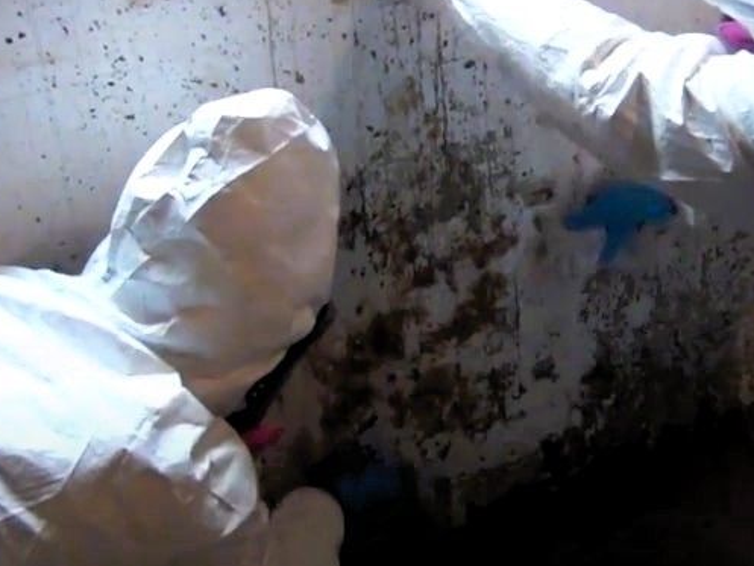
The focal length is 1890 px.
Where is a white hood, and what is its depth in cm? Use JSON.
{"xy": [225, 242], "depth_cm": 186.1}
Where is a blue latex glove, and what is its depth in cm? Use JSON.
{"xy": [621, 214], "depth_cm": 246.5}
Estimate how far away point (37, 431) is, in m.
1.767
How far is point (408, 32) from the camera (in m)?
2.240
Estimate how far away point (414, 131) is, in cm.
230.0
